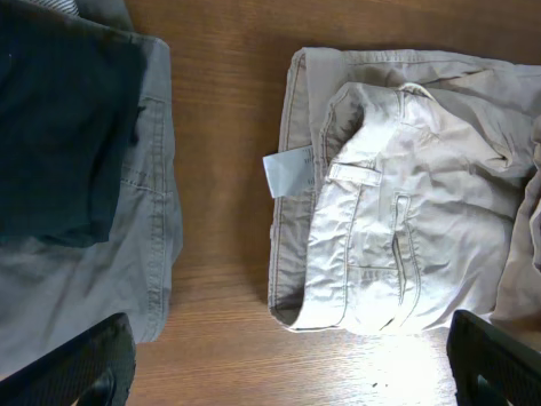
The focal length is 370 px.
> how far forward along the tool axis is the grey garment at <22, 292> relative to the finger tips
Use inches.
4.2
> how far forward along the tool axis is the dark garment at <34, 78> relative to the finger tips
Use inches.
5.5
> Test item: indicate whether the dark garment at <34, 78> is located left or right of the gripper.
left
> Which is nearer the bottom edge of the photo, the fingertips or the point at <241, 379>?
the point at <241, 379>
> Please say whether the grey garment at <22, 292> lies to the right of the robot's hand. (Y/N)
N
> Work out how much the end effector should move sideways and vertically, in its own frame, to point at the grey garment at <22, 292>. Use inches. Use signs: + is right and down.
[-6.5, 3.0]
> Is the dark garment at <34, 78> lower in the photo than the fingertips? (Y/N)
N
